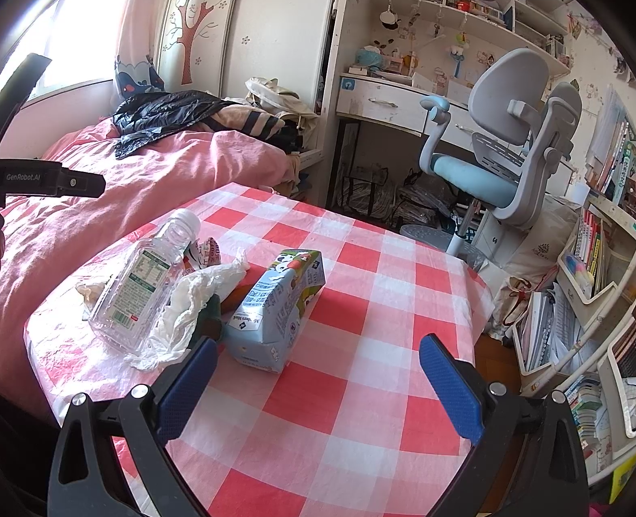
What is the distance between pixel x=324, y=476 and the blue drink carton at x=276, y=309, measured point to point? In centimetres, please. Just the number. 13.4
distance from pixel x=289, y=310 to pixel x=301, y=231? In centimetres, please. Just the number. 18.5
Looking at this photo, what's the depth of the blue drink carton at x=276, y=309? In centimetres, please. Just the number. 19.1
